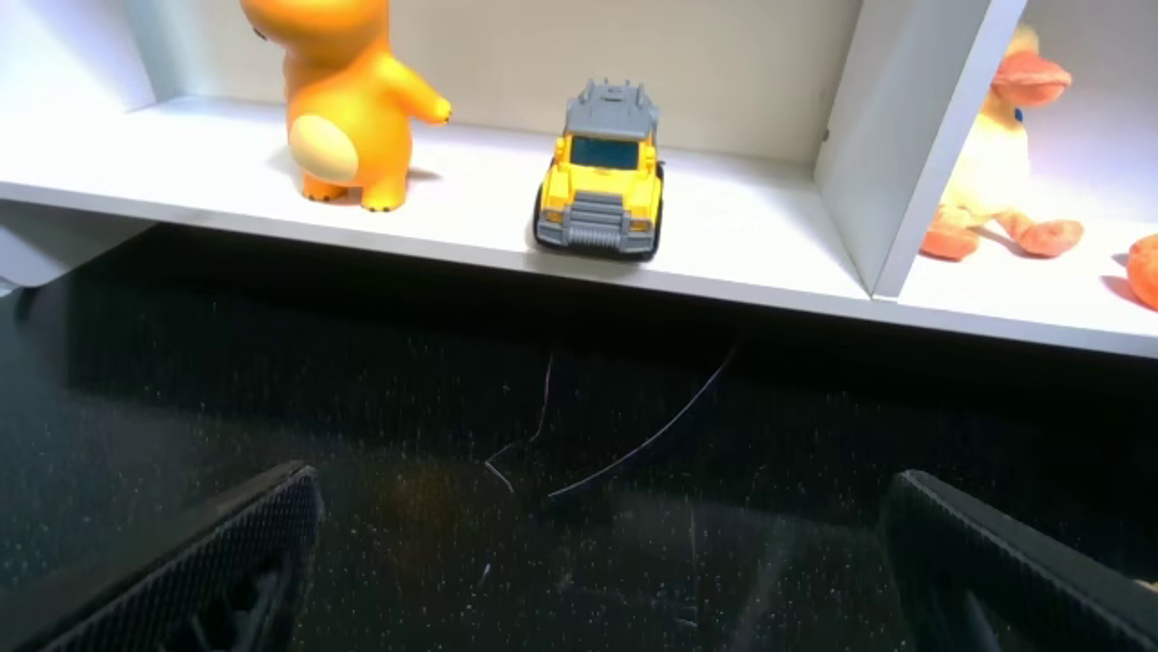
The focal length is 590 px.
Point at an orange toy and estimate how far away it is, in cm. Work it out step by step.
Pixel: (355, 93)
Edges: (288, 114), (413, 72)
Size in pixels = sqrt((413 - 288)^2 + (114 - 72)^2) = 132 px
True size ≈ 7.0 cm
Distance = focal length * true size / size in pixels = 590 * 7.0 / 132 = 31.3 cm
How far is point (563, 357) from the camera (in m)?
0.383
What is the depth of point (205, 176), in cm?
36.2
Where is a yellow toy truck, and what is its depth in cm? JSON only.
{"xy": [601, 191], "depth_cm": 27.1}
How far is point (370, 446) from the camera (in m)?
0.311
